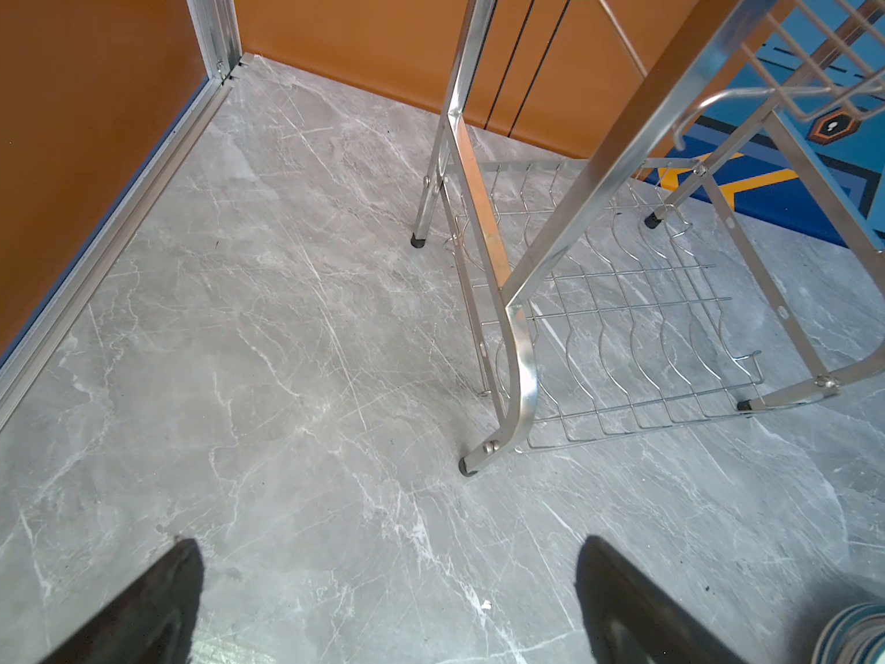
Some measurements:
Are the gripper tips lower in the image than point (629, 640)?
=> no
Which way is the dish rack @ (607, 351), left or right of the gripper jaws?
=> right
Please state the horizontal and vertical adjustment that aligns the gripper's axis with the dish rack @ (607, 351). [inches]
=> 9.1 in right, 4.2 in down
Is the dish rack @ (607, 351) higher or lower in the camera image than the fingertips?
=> higher
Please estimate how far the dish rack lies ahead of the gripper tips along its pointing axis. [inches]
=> 11.6 in
